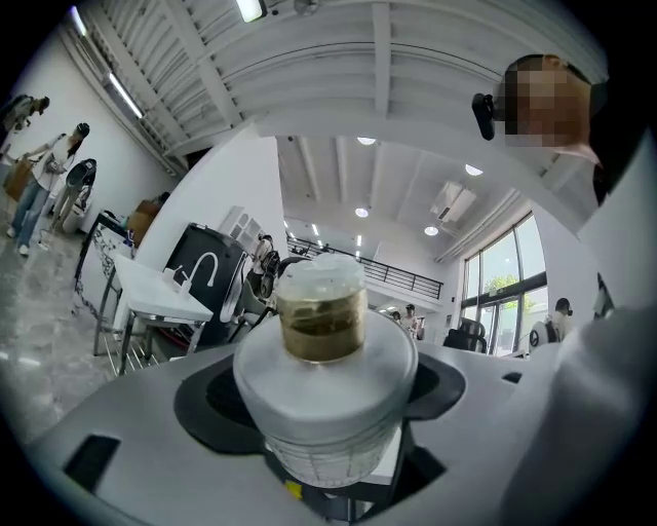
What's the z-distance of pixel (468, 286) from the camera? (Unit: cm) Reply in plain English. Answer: Depth: 427cm.
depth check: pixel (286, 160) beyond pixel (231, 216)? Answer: yep
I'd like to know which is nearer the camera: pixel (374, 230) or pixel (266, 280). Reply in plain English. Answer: I'd say pixel (266, 280).
